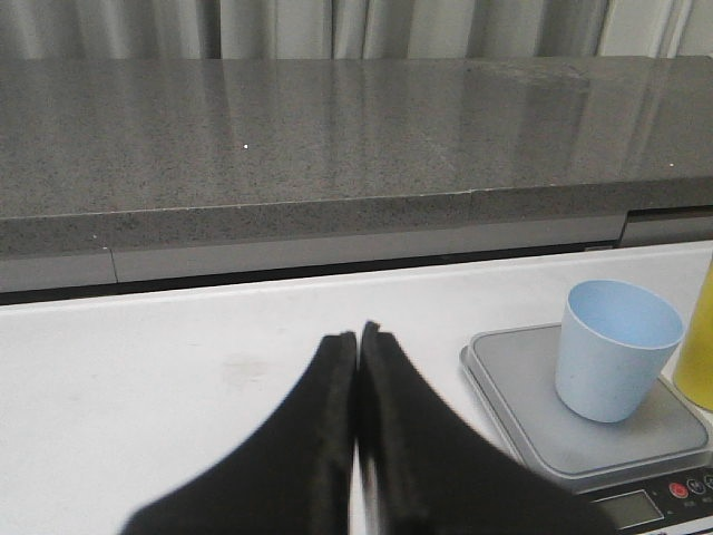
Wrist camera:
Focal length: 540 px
[request] Is pixel (134,33) nearer to the point the photo was taken from than the scale at (524,390)?
A: No
B: Yes
[reply] A
[request] Is pixel (294,299) nearer to the point the photo was taken from than pixel (472,116)?
A: No
B: Yes
[reply] B
[request] Is pixel (50,502) nearer to the point the photo was taken from than pixel (284,361)?
A: No
B: Yes
[reply] B
[request] Is pixel (431,376) nearer to the point the photo was taken from than pixel (594,192)?
A: No
B: Yes
[reply] B
[request] Any idea how far the scale at (524,390) is from pixel (50,502)?
A: 0.34m
B: 0.54m
C: 0.22m
D: 0.14m
[reply] A
[request] How far is pixel (594,192) away from pixel (472,116)?
A: 0.16m
B: 0.10m
C: 0.24m
[reply] C
